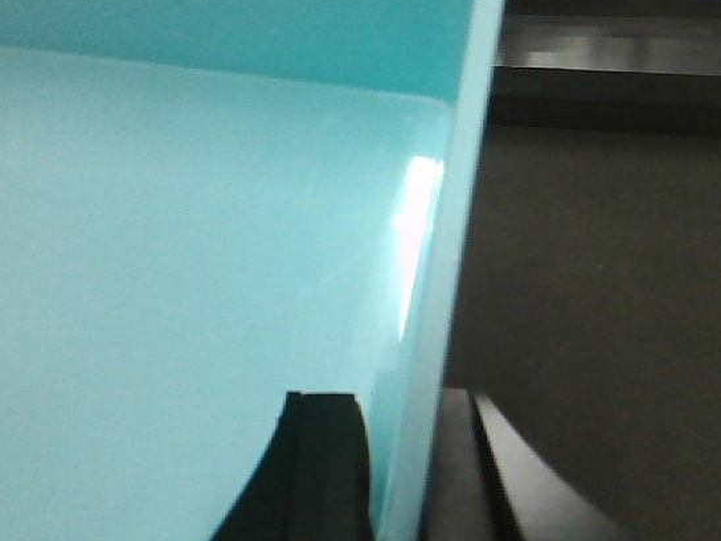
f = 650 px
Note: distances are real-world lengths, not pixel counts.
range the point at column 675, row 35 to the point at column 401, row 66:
90.6 centimetres
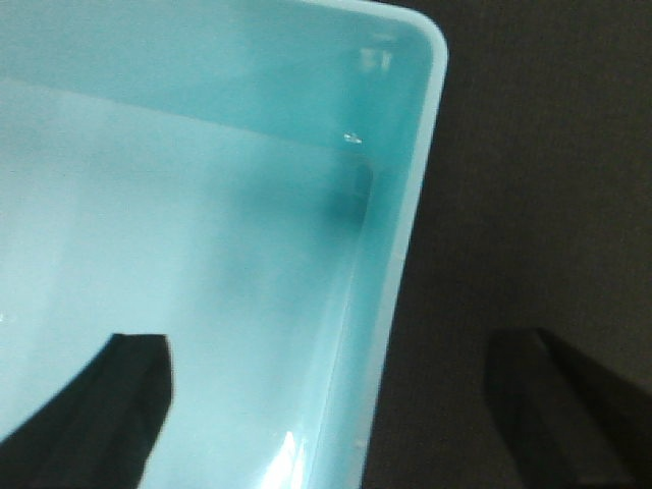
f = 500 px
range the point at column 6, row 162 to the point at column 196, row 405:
14.9 centimetres
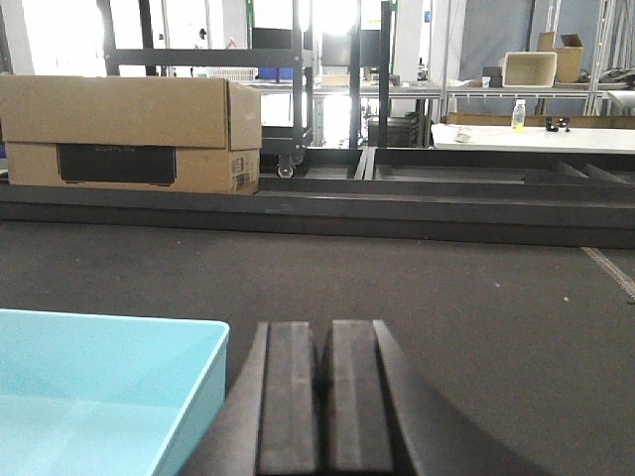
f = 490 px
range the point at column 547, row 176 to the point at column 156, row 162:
131.3 centimetres
